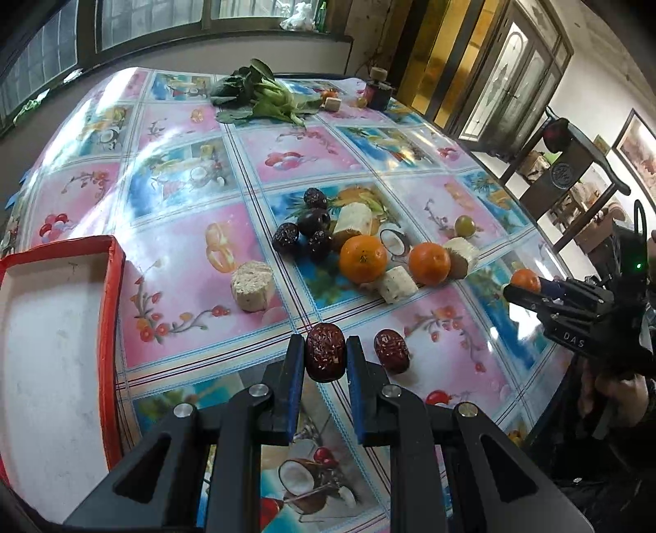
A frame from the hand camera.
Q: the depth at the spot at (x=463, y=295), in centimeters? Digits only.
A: 21.3
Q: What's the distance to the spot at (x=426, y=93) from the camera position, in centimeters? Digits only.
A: 106.6
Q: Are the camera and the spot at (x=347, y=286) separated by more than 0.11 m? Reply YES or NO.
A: YES
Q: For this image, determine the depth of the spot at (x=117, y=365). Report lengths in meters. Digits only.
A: 0.126
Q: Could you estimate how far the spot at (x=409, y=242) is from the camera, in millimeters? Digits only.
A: 235
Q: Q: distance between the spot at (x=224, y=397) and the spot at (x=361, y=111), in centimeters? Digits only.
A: 50.3
